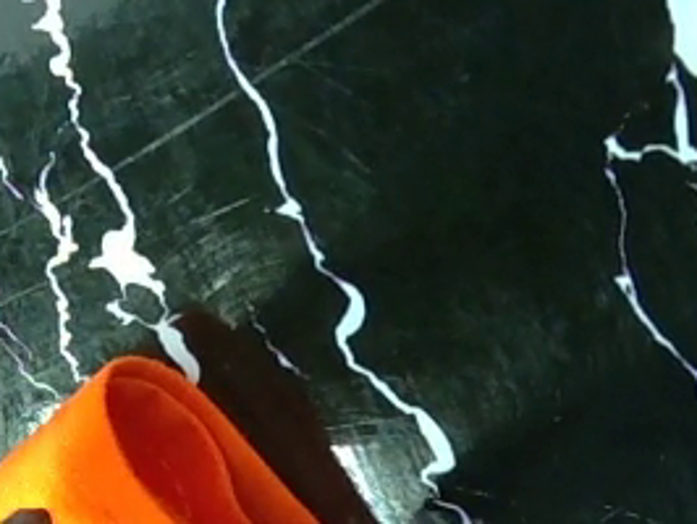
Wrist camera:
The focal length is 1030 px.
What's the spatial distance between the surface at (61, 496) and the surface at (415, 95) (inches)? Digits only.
3.0

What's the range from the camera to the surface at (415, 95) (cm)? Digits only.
13.4

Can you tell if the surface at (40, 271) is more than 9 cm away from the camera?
yes

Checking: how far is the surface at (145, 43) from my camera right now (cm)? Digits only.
14.4

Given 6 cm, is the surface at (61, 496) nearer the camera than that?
no

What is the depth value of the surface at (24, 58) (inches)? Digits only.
5.9

